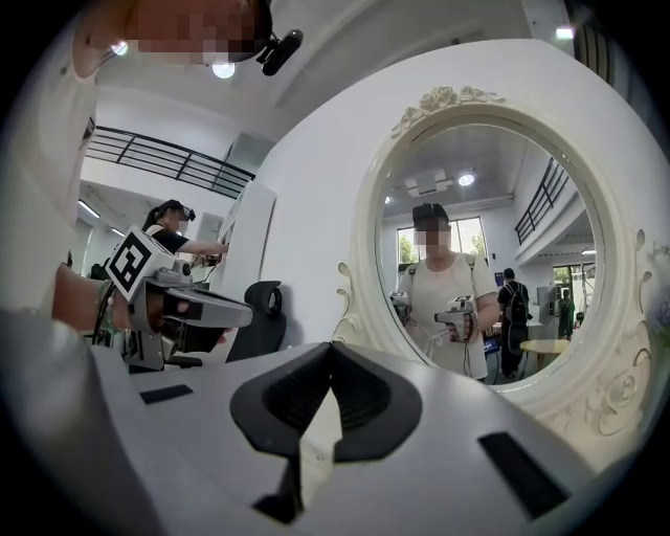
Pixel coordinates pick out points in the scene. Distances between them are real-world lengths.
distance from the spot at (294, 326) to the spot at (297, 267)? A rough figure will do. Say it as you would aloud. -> Ten inches.
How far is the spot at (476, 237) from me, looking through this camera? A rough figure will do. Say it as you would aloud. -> Nine inches.
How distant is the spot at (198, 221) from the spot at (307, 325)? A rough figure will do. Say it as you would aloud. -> One hundred thirty inches.
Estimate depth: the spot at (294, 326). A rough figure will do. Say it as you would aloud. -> Twenty-six inches.
